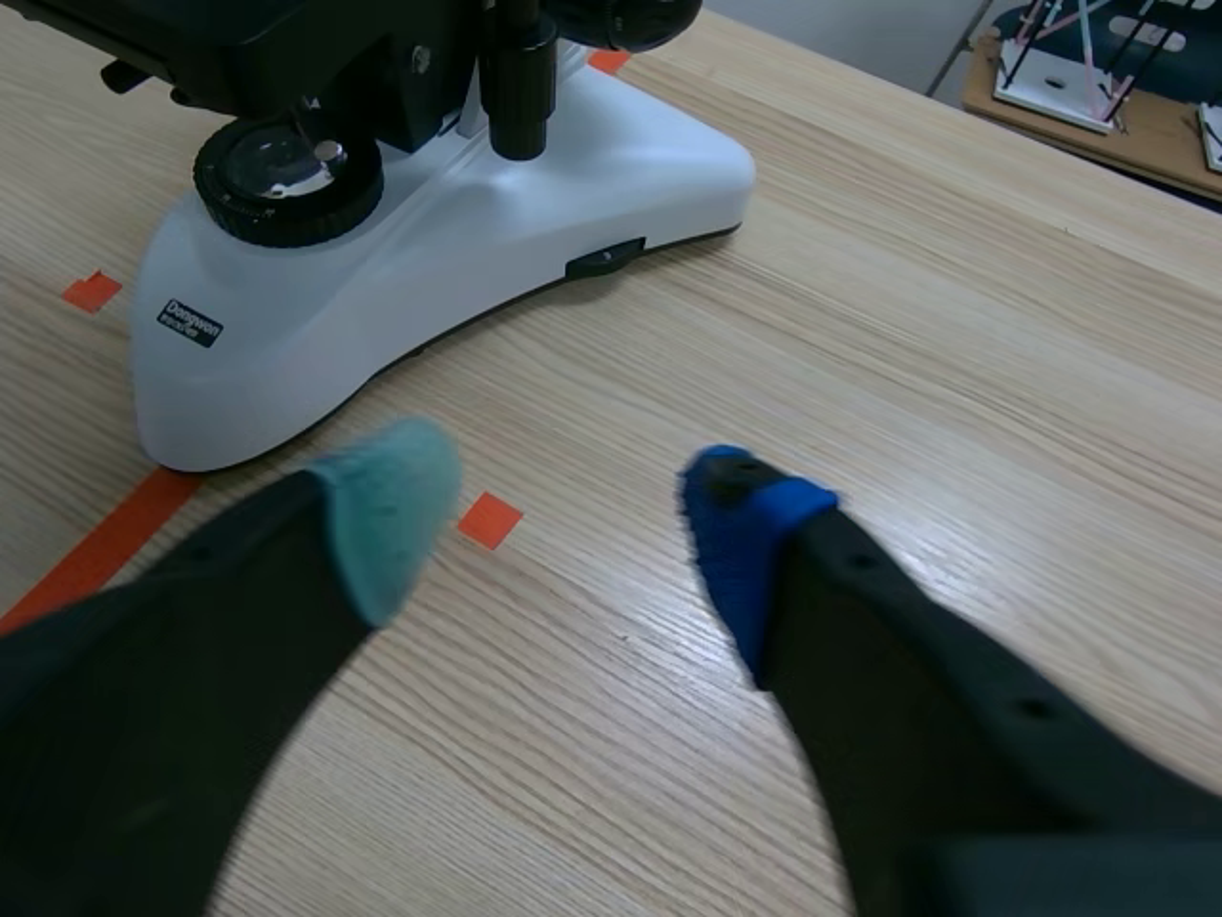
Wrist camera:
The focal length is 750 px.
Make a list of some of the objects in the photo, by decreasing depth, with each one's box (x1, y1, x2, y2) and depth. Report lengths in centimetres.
1. brown wooden board: [962, 36, 1222, 201]; 100.8 cm
2. red tape piece: [588, 50, 630, 75]; 47.1 cm
3. red tape piece: [63, 271, 122, 315]; 33.1 cm
4. red tape piece: [456, 491, 523, 550]; 29.9 cm
5. white and black microscope: [0, 0, 754, 472]; 28.0 cm
6. red tape piece: [0, 468, 204, 636]; 27.7 cm

